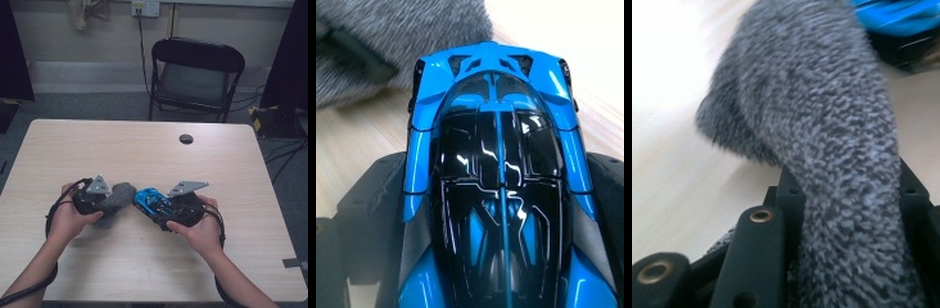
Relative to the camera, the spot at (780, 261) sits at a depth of 5.5 cm.
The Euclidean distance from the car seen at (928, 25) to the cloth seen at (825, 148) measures 9.8 cm.
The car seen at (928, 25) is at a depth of 12.2 cm.
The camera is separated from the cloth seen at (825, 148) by 6.6 cm.
